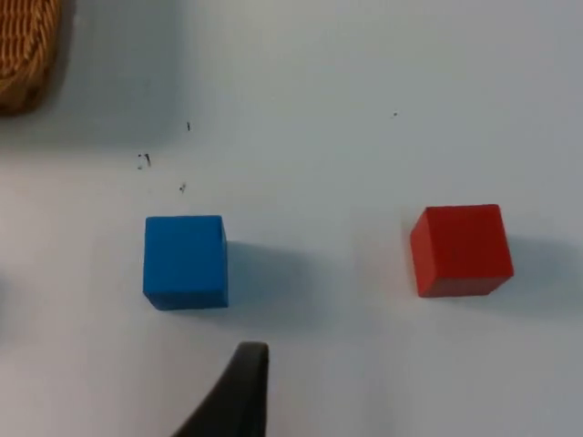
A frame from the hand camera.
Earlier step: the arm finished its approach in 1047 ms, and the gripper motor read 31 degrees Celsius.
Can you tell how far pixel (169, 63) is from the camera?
464 mm
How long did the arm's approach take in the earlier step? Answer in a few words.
1047 ms
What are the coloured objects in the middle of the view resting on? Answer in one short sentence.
They are resting on a white surface.
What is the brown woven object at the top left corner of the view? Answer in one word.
Basket
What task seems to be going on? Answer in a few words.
Probably picking up cubes
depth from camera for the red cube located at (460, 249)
348 mm
